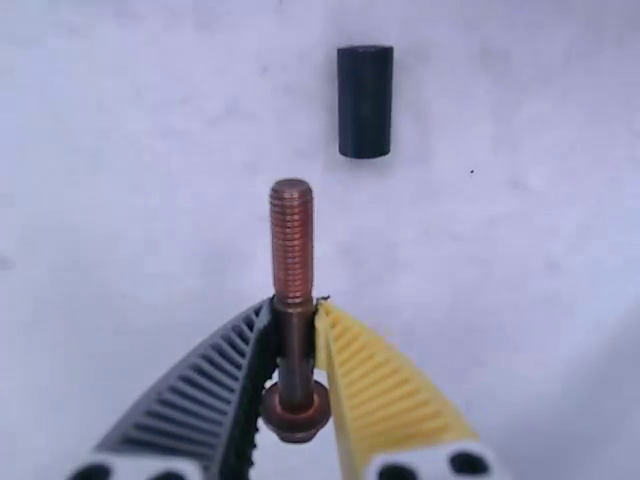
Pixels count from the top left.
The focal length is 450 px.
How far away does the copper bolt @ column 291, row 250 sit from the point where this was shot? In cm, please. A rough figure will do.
10

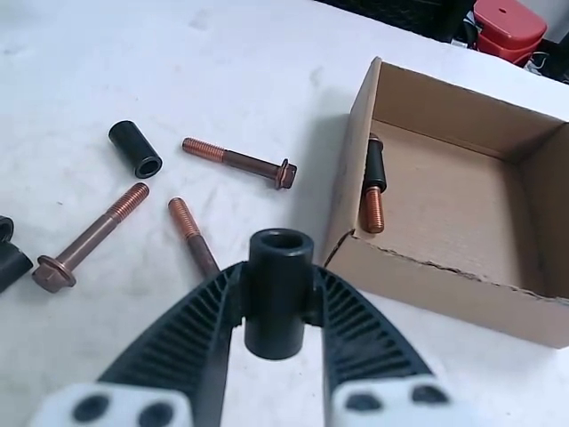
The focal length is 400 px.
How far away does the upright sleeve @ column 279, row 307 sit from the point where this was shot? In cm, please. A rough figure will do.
12

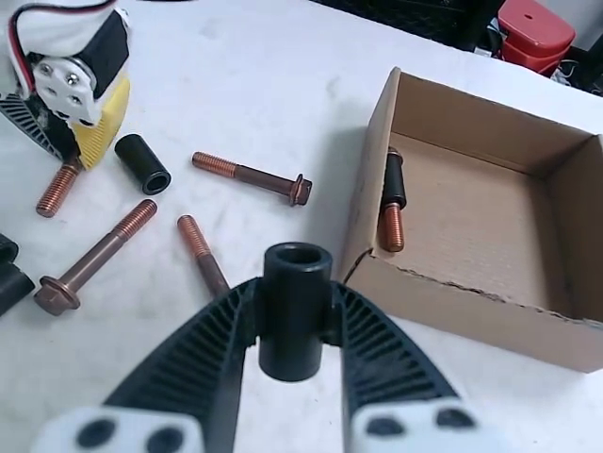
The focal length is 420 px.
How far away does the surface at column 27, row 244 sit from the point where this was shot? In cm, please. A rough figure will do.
21

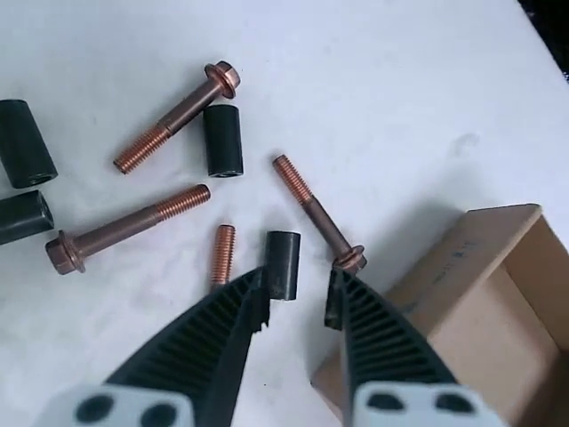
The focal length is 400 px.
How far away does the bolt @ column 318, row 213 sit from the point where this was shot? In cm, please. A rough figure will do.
21

